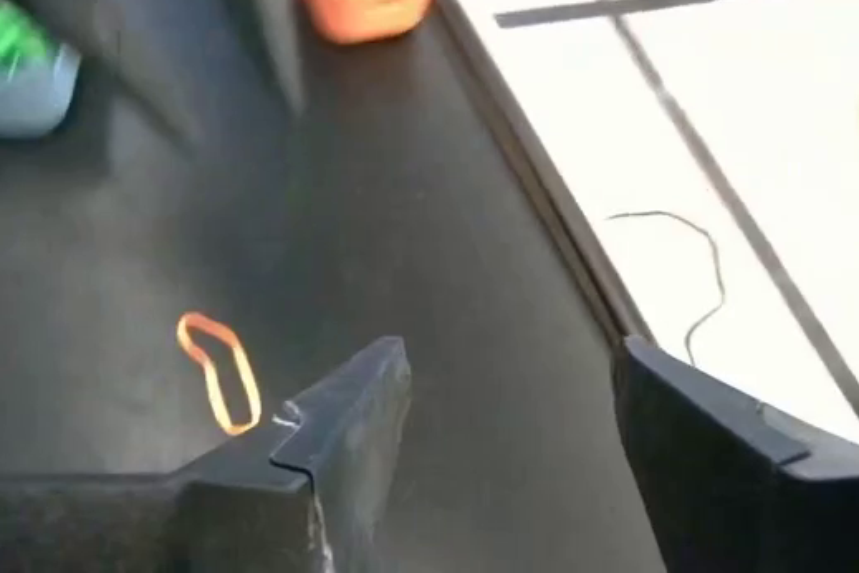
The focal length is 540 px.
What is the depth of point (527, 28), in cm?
170.7
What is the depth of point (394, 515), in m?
0.32
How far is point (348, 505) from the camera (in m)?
0.07
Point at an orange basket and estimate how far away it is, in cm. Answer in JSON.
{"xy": [364, 9], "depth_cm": 41.1}
